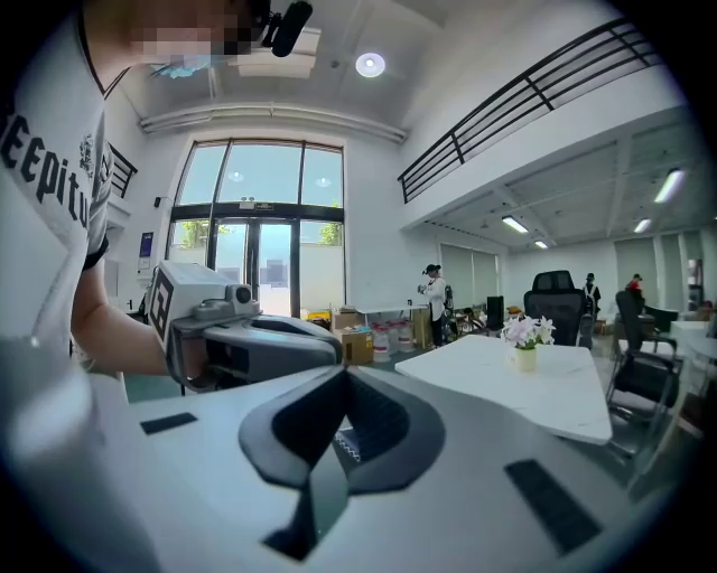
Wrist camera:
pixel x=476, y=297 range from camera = 4.02 m
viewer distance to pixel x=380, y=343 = 2.39 m
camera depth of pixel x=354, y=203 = 2.95 m
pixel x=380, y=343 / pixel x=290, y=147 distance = 4.07 m
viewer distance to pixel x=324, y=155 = 3.01 m
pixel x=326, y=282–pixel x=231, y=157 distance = 3.17 m
